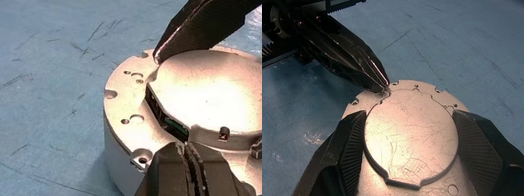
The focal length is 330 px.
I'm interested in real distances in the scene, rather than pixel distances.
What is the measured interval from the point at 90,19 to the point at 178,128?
0.673 feet

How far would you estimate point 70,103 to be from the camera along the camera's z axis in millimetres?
192

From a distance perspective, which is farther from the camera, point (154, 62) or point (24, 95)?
point (24, 95)

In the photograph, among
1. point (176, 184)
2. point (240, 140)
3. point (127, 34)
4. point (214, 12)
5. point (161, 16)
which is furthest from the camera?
point (161, 16)

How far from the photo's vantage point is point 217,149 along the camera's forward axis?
111 millimetres

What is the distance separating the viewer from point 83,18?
296 mm

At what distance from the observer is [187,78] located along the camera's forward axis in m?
0.131

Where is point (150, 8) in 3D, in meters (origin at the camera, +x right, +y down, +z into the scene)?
(0.020, -0.087, 0.325)

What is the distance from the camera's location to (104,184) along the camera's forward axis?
0.141m

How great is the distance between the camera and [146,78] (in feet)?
0.470

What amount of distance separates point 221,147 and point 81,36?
0.595ft

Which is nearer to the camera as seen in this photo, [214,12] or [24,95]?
[214,12]

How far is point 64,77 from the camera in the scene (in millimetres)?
214

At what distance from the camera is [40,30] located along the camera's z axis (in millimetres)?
271

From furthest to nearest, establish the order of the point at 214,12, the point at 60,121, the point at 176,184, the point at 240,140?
the point at 60,121
the point at 214,12
the point at 240,140
the point at 176,184

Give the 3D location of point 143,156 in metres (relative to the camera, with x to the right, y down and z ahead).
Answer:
(0.005, 0.020, 0.110)

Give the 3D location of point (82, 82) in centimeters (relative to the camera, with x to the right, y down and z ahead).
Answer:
(-3.0, -0.9, 21.0)

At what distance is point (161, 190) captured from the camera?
67mm

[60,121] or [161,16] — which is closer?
[60,121]

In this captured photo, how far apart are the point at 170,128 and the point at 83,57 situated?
135 millimetres

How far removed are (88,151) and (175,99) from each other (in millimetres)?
59

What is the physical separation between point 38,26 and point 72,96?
106 mm

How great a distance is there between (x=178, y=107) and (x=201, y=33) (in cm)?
4.5
